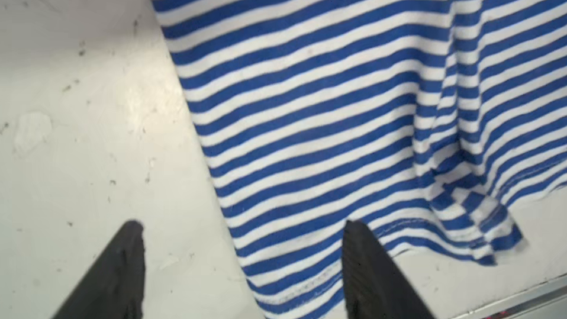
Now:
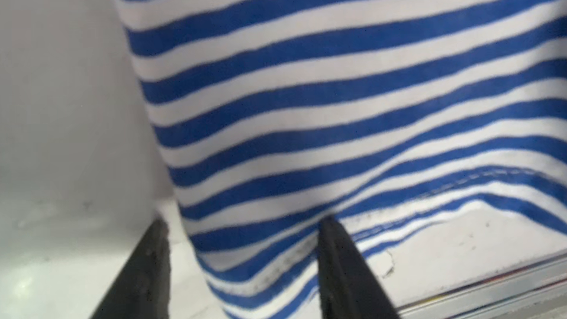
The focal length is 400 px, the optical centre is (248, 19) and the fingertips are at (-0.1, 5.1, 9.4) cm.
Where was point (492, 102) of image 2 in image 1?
[385, 183]
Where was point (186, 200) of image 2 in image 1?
[238, 245]
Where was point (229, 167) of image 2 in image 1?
[259, 226]
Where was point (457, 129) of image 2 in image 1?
[373, 199]
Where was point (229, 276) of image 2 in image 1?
[265, 290]
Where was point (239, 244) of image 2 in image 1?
[269, 269]
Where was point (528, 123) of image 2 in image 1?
[410, 193]
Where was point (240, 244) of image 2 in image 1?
[270, 269]
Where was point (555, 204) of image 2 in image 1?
[437, 238]
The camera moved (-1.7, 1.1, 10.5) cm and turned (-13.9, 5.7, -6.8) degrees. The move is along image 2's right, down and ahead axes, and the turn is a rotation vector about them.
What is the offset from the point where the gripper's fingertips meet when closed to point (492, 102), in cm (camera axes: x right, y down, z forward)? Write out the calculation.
Match in image 1: (385, 183)
Lens distortion: small
With the camera's turn undone = (385, 183) rotated by (13.9, -5.7, 6.8) degrees = (321, 87)
Parallax in x = 321 − 492 = -171 px
Pixels from centre = 321 − 248 = 73 px
Depth = (focal length × move right − pixels from centre × move ahead) / parallax = (400 × (-1.7) − 73 × 10.5) / (-171) = (-680 − 766.5) / (-171) = -1446.5 / (-171) = 8.5 cm
Right of the camera = (x − centre x) × depth / focal length = (492 − 248) × 8.5 / 400 = 5.2 cm
Down from the camera = (y − centre y) × depth / focal length = (102 − 19) × 8.5 / 400 = 1.8 cm
From the fingertips = (right, down, depth) − fingertips = (5.2, 1.8, 8.5) − (-0.1, 5.1, 9.4) = (5.3, -3.3, -0.9) cm
If I closed now, would that point be between the fingertips? no
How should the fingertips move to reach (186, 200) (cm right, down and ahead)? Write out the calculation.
Match in image 1: (238, 245)
Lens distortion: small, but non-square pixels can throw off triangulation
Depth ≈ 7.8 cm
Right of the camera ≈ -1.2 cm
Down from the camera ≈ 3.3 cm
From the fingertips = (right, down, depth) − fingertips = (-1.2, 3.3, 7.8) − (-0.1, 5.1, 9.4) = (-1.1, -1.8, -1.6) cm
If I closed now, would that point be between the fingertips? no
